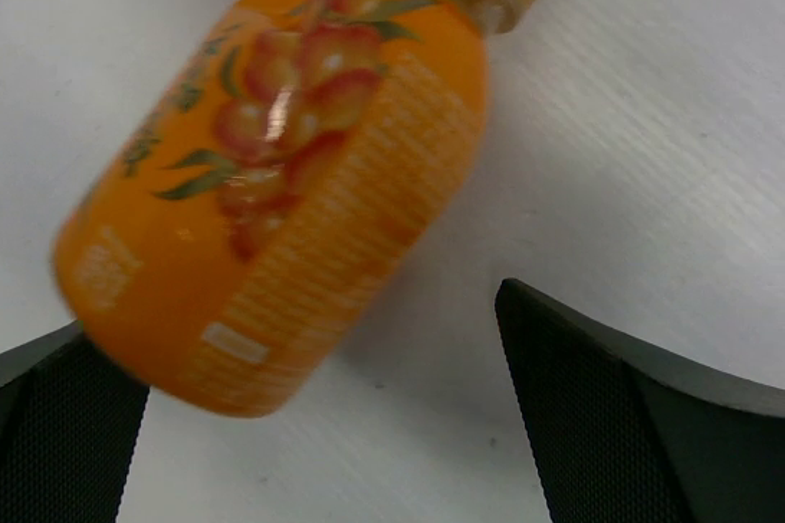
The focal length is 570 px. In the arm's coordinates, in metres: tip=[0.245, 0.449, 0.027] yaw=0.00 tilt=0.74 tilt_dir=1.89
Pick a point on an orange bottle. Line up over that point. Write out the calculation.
Orange bottle: pixel (296, 134)
Going straight down, the gripper lands at: (331, 282)
Error right in the image ≈ 0.009 m, after correcting for the viewing angle (in raw pixels, the point is left of the landing spot)
Error up in the image ≈ 0.041 m
Image right, in the arm's axes = (cos(yaw), sin(yaw)) = (cos(0.00), sin(0.00)) = (1.000, 0.000)
Image up, in the arm's axes = (-sin(yaw), cos(yaw)) = (0.000, 1.000)
Move = error right × image right + error up × image up = 0.009 × (1.000, 0.000) + 0.041 × (0.000, 1.000) = (0.009, 0.041) m
Target = tip + move = (0.245, 0.449) + (0.009, 0.041) = (0.254, 0.490) m
Length of the move = √(0.009² + 0.041²) = 0.042 m
Lined up before moving (within 0.02 m)? 0.042 ≥ 0.02, so no
